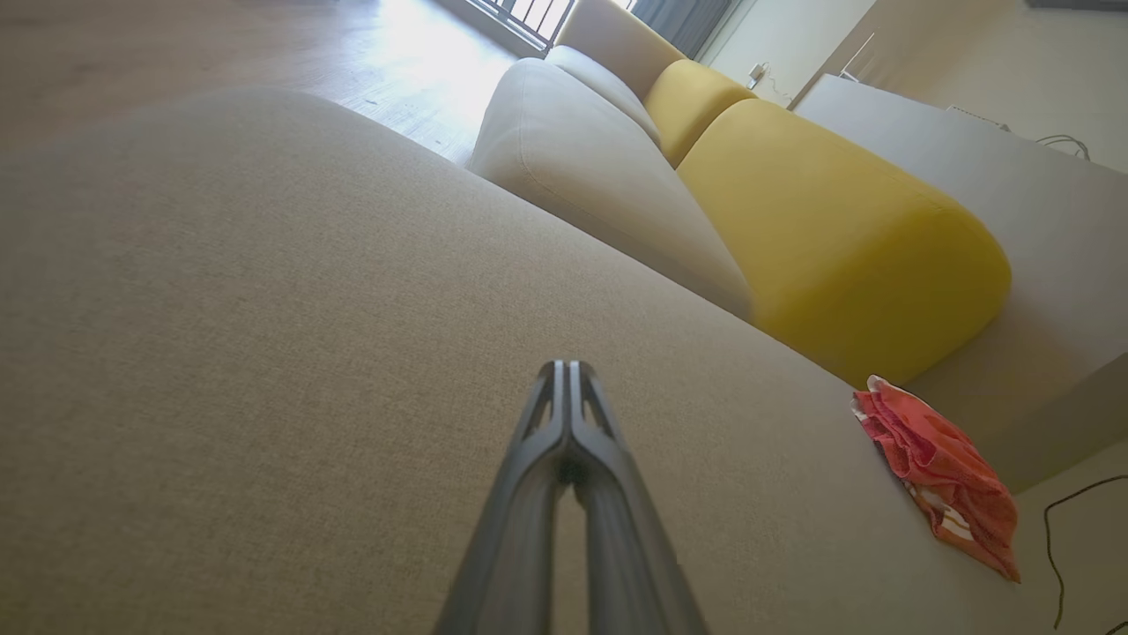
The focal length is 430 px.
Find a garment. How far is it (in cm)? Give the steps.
Position in the image: (944, 466)
Edge pixels: (872, 375), (1020, 580)
Size in the image = √((1020 - 872)² + (580 - 375)²) = 253 px
Physical size ≈ 27.9 cm
Depth = focal length × physical size / size in the image = 430 × 27.9 / 253 = 47.4 cm
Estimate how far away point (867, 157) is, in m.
0.89
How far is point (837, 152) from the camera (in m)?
0.95
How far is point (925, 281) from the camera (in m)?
0.73
